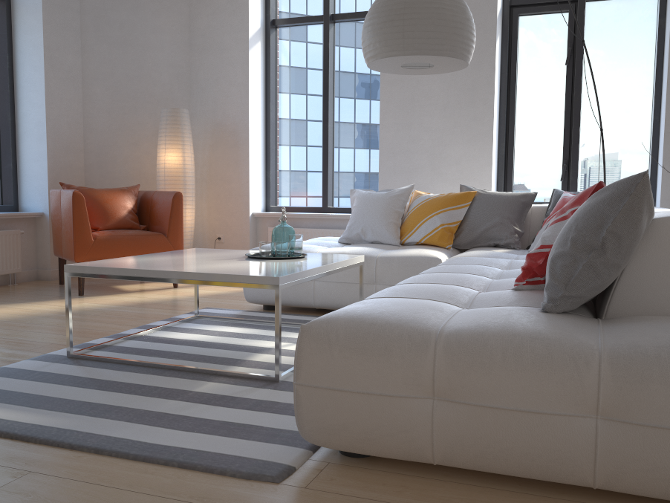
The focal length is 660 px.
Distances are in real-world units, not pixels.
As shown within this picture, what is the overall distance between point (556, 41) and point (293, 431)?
4792 millimetres

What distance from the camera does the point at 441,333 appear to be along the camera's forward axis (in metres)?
1.78

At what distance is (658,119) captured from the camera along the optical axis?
17.6 ft

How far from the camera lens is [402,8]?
321 cm

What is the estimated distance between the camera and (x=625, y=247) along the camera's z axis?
6.23 ft

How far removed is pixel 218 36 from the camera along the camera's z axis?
6.36m

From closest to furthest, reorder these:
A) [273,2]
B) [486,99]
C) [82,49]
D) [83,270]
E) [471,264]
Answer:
1. [83,270]
2. [471,264]
3. [486,99]
4. [82,49]
5. [273,2]

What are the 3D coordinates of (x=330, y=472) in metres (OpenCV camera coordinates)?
(-0.01, 0.62, 1.84)

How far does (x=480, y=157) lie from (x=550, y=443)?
4180 millimetres

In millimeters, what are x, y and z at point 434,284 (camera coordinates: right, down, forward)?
(401, 131, 2632)

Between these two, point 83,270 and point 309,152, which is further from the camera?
point 309,152

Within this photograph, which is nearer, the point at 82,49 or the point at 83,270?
the point at 83,270

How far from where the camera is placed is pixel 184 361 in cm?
302

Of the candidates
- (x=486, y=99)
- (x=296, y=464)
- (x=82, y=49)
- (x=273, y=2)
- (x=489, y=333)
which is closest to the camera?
(x=489, y=333)

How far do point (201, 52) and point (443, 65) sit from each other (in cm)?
364

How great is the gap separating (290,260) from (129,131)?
12.0ft

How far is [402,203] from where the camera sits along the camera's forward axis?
15.5ft

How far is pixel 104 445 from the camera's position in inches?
79.0

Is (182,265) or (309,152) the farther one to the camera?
(309,152)

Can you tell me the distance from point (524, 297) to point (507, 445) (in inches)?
26.7

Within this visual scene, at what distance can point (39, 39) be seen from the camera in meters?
5.69

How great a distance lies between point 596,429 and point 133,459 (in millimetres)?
1285

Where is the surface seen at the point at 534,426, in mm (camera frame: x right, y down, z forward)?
(507, 444, 1661)
